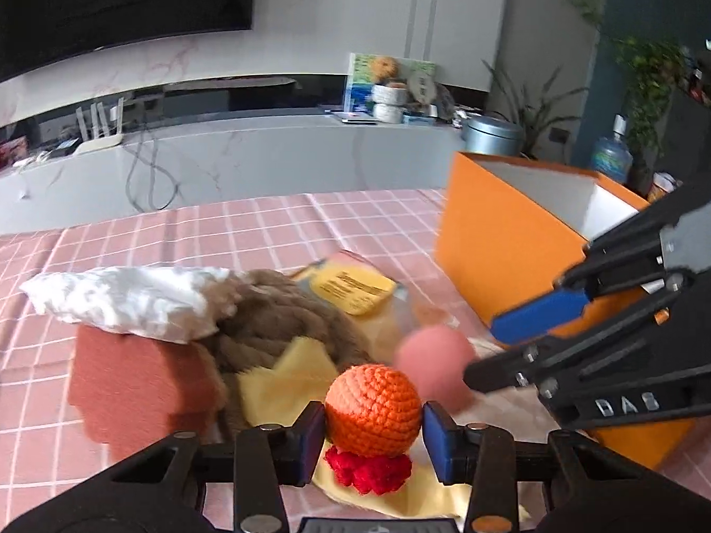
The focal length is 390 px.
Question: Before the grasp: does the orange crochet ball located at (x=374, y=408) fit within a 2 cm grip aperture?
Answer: No.

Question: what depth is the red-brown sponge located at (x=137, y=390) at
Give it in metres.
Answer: 0.149

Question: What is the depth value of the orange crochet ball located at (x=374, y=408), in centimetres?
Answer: 12.8

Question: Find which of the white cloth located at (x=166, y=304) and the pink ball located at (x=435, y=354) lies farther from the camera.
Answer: pink ball

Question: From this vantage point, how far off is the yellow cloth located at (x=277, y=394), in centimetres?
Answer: 18.4

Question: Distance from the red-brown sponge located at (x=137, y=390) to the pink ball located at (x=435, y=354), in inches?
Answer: 6.1

